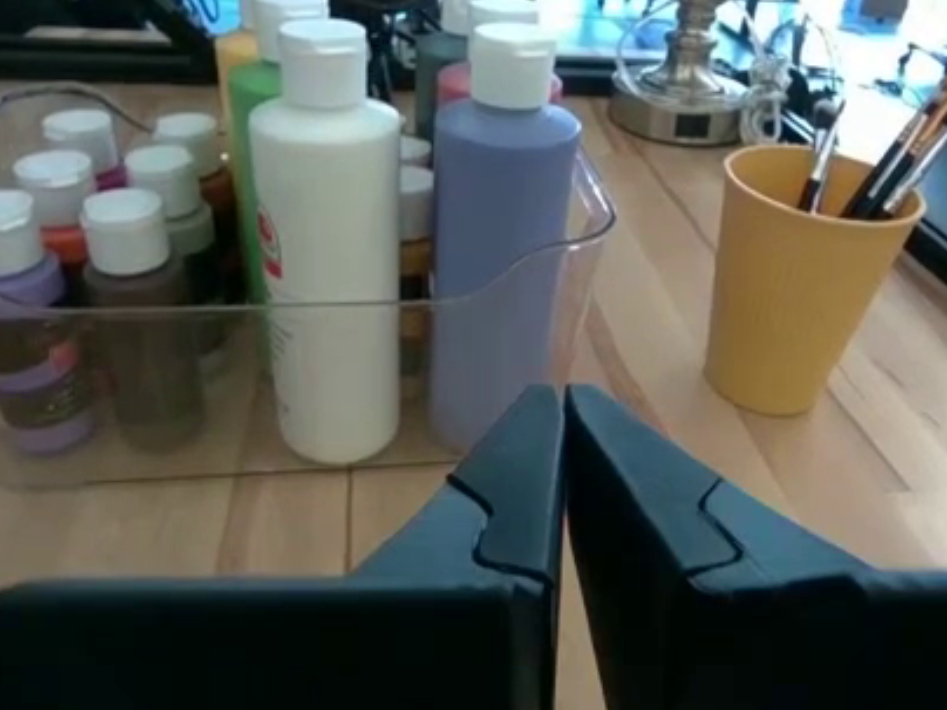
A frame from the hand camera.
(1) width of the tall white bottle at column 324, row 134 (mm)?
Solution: 45 mm
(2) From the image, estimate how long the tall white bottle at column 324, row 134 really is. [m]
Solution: 0.162 m
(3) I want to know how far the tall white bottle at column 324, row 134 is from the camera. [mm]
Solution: 229 mm
